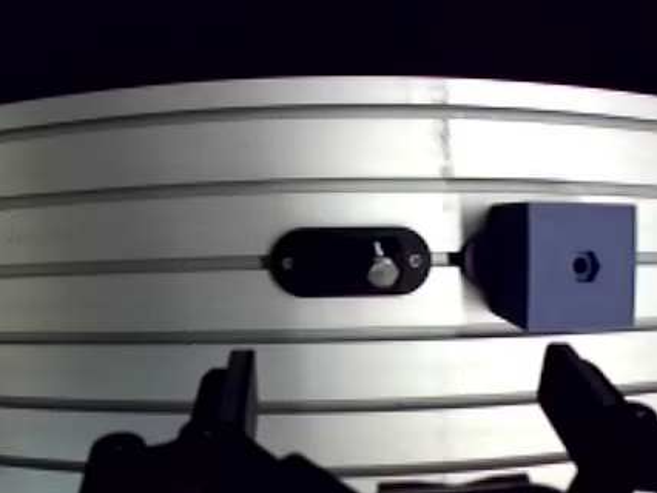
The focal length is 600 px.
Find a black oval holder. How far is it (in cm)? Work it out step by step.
Location: (318, 262)
Edge pixels: (264, 261), (432, 261)
Size in pixels = 432 - 264 = 168 px
Real size ≈ 10.9 cm
Depth = focal length × real size / size in pixels = 600 × 10.9 / 168 = 38.9 cm
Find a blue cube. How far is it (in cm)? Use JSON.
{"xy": [563, 265], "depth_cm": 31.7}
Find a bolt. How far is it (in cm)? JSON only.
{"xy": [383, 271], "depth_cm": 33.8}
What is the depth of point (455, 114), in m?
0.382
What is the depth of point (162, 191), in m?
0.393
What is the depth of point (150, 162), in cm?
38.5
